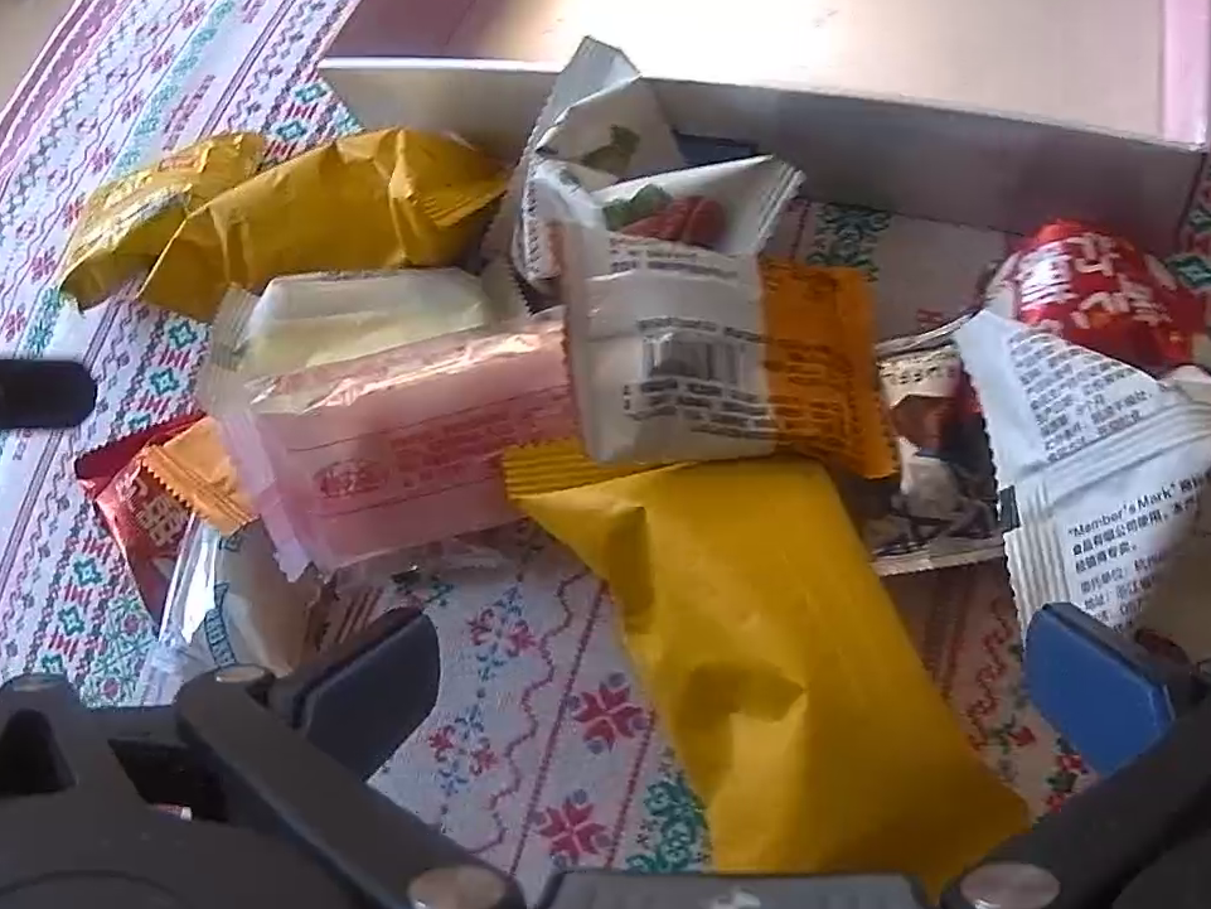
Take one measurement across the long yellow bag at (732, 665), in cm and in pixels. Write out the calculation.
Actual size ≈ 4.9 cm
Edges: (653, 713), (879, 579)
Size in pixels = √((879 - 653)² + (713 - 579)²) = 263 px
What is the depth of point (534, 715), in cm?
20.7
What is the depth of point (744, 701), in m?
0.158
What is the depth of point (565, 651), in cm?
21.2
